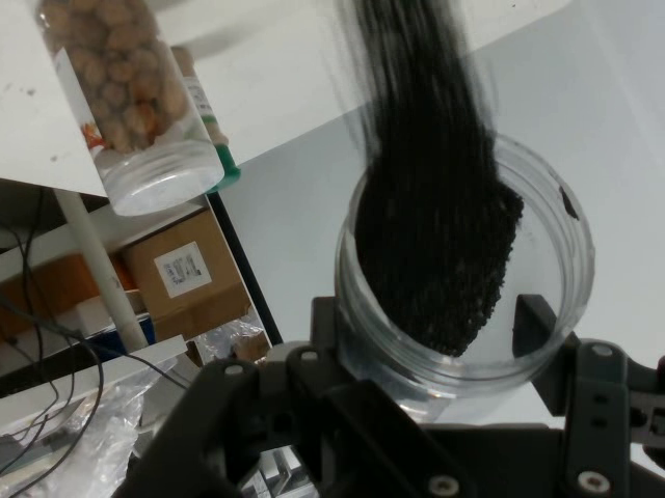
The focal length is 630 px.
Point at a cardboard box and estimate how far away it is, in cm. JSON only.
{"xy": [183, 270], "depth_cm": 136.3}
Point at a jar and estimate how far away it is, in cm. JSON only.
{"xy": [151, 149], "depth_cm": 33.1}
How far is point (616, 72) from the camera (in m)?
0.815
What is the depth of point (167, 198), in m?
0.364
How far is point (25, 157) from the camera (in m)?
0.526
